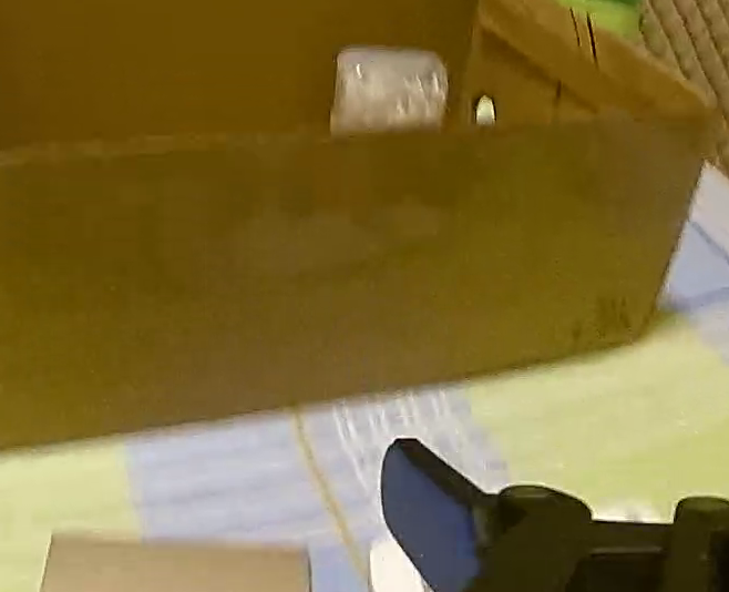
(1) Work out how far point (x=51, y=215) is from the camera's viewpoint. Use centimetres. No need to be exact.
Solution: Depth: 23 cm.
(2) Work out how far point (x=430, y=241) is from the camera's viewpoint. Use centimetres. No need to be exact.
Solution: Depth: 30 cm.
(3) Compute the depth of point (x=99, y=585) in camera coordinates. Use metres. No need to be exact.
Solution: Depth: 0.24 m.
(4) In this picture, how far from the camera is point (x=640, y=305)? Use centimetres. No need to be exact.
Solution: That's 38 cm.
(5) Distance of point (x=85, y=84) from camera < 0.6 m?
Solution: yep
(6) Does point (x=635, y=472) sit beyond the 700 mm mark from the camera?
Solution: nope
